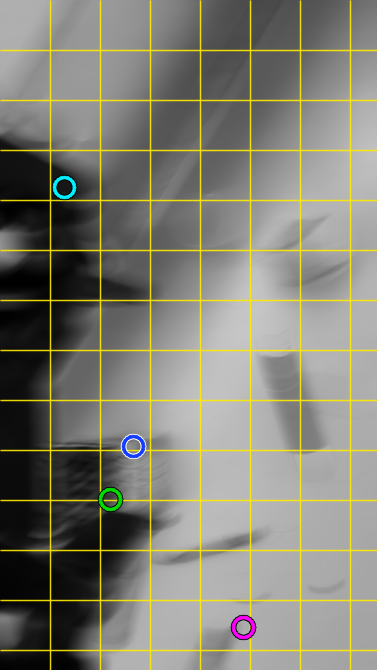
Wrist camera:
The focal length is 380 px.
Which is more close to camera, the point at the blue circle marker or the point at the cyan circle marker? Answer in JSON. {"value": "point at the cyan circle marker"}
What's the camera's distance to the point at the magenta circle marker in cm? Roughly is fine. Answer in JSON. {"value_cm": 33}
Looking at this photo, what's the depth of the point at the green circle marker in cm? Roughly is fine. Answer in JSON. {"value_cm": 30}
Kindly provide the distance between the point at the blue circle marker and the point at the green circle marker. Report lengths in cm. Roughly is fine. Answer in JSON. {"value_cm": 5}
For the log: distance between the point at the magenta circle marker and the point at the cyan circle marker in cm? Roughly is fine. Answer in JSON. {"value_cm": 38}
